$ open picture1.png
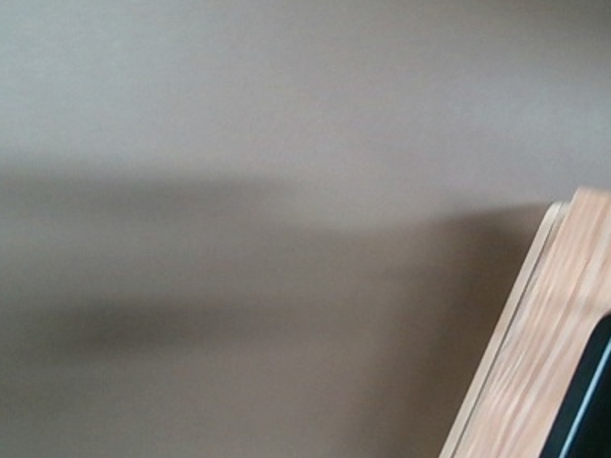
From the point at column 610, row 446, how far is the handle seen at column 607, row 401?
roughly 0.8 in
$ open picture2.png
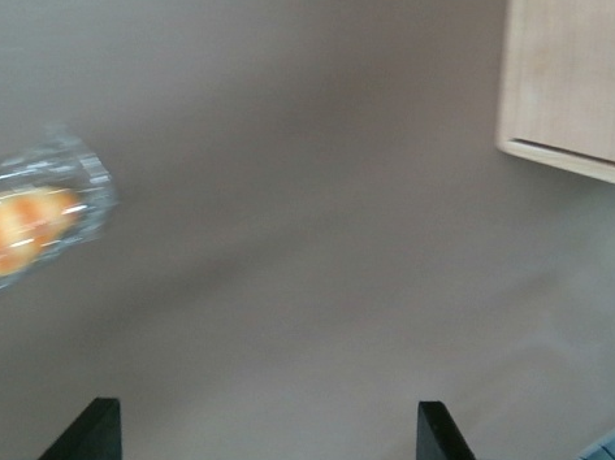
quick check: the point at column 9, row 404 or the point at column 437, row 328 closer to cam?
The point at column 9, row 404 is closest.
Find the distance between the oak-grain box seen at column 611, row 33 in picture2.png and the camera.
Looks like 17.1 in.
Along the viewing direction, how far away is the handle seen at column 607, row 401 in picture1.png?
It's about 10.5 in away.
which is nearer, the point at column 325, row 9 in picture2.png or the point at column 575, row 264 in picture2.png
The point at column 325, row 9 in picture2.png, by the look of it.
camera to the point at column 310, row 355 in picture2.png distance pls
22.2 in from the camera.
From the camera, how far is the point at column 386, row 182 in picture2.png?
Looks like 20.9 in.
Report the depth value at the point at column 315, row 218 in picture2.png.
Looks like 20.3 in.
